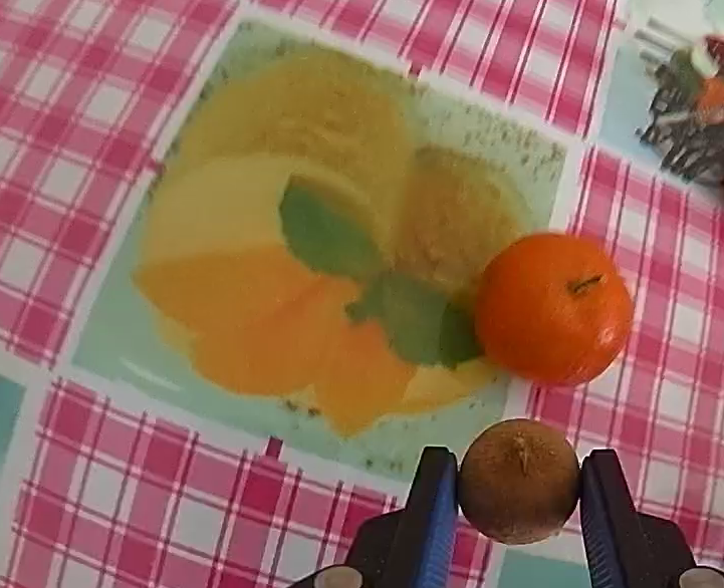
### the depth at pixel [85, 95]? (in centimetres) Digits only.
16.7

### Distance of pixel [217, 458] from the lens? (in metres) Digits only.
0.146

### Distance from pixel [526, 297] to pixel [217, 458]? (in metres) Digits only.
0.085

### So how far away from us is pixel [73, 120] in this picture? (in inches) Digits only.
6.5

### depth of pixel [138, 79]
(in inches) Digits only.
6.7

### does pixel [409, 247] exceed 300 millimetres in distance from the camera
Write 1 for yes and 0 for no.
0

